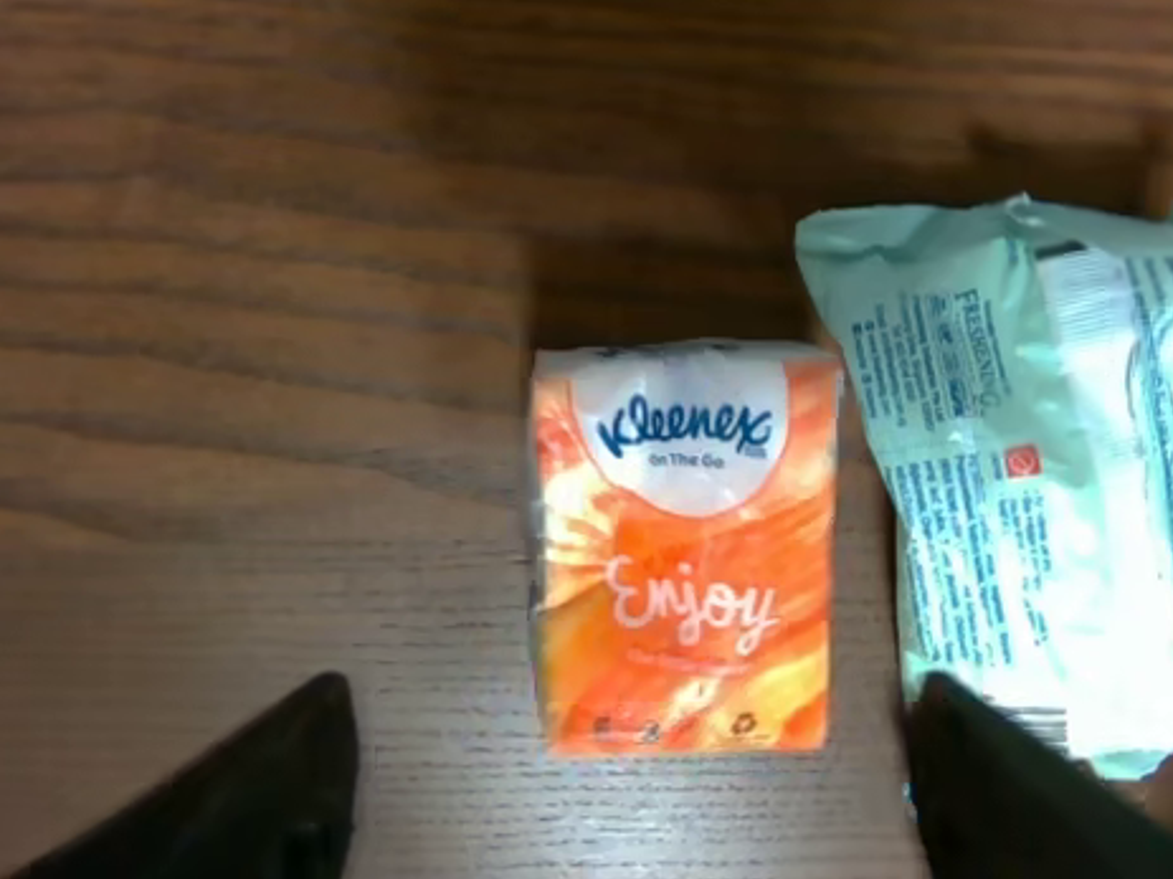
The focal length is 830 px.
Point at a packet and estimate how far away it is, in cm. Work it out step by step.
Pixel: (687, 426)
Edges: (684, 345), (692, 751)
Size in pixels = sqrt((692 - 684)^2 + (751 - 345)^2) = 406 px
Physical size ≈ 7.2 cm
Depth = focal length * physical size / size in pixels = 830 * 7.2 / 406 = 14.7 cm
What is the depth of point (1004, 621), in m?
0.143
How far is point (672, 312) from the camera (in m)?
0.160
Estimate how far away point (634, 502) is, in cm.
13.8
